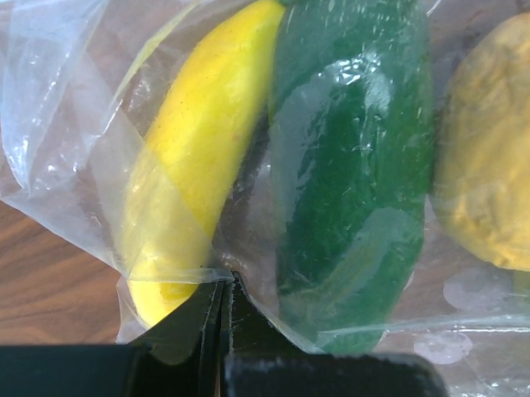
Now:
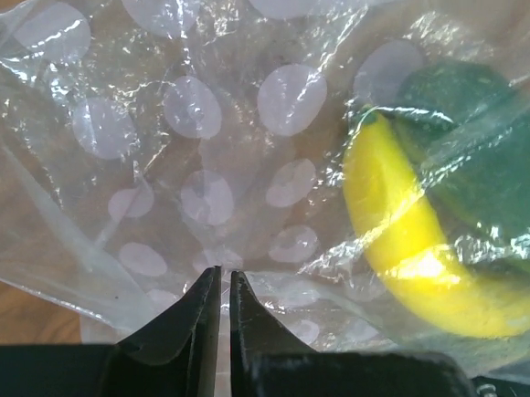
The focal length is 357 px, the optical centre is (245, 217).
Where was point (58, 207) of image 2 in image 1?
hidden
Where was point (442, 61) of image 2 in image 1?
out of view
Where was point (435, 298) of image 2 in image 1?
out of view
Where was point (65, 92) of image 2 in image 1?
hidden
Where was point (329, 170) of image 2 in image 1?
hidden
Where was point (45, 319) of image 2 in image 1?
[100, 324]
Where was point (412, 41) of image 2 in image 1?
out of view
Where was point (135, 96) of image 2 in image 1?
hidden
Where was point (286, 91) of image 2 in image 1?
hidden
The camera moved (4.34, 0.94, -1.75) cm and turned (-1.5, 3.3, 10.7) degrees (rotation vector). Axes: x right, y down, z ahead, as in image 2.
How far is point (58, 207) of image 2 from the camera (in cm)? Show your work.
Match in image 1: hidden, so can't triangulate
Estimated depth ≈ 16.9 cm
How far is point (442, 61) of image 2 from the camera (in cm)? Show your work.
Match in image 1: out of view, so can't triangulate
Estimated depth ≈ 13.9 cm
